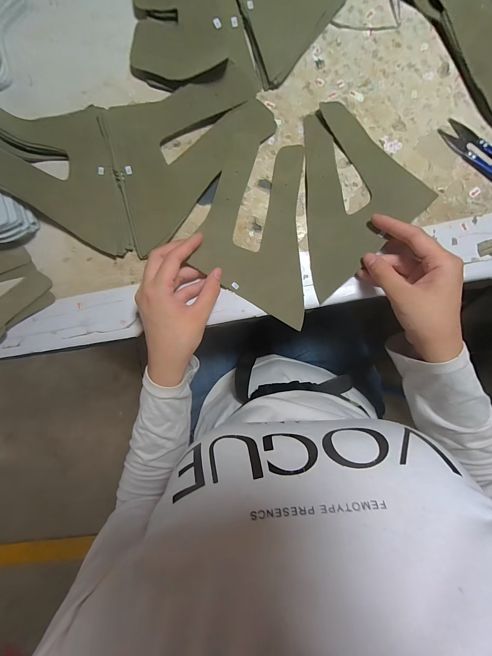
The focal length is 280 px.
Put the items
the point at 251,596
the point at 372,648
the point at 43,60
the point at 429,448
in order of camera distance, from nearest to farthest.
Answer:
the point at 372,648
the point at 251,596
the point at 429,448
the point at 43,60

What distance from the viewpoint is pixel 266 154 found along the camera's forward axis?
11.83 inches

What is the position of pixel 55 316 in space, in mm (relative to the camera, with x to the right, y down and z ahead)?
(-220, -13, 323)

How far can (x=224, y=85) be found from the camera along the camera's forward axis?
0.28 metres

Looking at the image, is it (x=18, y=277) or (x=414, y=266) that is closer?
(x=414, y=266)

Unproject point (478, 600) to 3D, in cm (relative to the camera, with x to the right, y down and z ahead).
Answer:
(11.0, 12.9, 13.2)

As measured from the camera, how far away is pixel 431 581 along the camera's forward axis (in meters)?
0.14

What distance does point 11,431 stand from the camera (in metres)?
1.33

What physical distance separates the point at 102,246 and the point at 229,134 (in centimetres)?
17.9

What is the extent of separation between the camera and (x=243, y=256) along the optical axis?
30.5 cm

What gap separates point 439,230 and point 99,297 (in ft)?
1.24

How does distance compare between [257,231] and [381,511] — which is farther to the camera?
[257,231]

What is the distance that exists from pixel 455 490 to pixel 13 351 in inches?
17.54

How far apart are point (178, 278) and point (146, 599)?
246mm

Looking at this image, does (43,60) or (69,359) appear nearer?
(43,60)

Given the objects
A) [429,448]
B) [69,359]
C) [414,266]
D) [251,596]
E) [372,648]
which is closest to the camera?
[372,648]

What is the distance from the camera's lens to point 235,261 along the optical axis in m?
0.30

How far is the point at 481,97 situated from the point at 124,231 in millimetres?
386

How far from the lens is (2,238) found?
11.84 inches

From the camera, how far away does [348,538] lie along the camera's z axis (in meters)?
0.15

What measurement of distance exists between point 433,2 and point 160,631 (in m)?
0.54

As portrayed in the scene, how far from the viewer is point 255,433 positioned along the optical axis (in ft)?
0.74

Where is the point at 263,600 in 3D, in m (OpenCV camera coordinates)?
(0.008, 0.133, 0.136)
